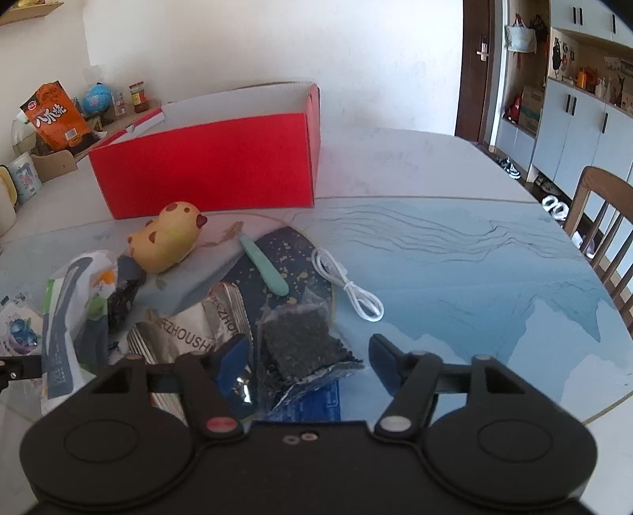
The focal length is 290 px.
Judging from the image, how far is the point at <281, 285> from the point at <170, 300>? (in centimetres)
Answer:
9.8 cm.
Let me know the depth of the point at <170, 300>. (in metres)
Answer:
0.233 m.
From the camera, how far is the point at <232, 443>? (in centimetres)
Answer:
5.1 cm.
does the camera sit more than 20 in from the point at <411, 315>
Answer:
No.
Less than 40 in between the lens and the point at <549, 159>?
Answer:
No.
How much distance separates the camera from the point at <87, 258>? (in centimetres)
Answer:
14.7 cm.
